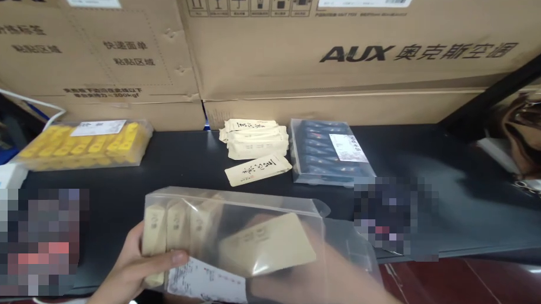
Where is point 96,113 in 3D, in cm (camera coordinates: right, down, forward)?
(-40.7, -11.8, 37.9)

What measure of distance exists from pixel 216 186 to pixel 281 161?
153 millimetres

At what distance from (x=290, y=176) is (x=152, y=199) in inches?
10.49

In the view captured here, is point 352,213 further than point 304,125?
No

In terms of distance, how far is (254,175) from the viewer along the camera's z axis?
1.298ft

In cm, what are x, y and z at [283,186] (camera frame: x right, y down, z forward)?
(2.5, 9.1, 39.5)

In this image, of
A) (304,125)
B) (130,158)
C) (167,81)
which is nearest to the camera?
(167,81)

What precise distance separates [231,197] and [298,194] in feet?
0.517

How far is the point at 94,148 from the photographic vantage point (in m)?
0.344

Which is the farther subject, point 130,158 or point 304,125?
point 304,125

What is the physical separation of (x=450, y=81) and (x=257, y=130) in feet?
1.547

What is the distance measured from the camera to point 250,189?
381 millimetres

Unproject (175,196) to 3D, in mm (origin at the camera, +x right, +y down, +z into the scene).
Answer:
(-120, 74, 230)

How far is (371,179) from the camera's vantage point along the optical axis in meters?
0.397

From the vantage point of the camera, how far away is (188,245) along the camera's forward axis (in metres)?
0.227

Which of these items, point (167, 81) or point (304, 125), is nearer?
point (167, 81)

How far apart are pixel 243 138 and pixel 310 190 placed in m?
0.199

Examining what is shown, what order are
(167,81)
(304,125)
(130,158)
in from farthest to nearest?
(304,125), (130,158), (167,81)

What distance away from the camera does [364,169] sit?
0.400 metres

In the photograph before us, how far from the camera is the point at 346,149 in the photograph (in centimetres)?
42.2

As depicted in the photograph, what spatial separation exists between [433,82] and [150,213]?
65.3cm

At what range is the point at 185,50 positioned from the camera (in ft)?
0.933

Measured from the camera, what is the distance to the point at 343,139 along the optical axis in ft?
1.461
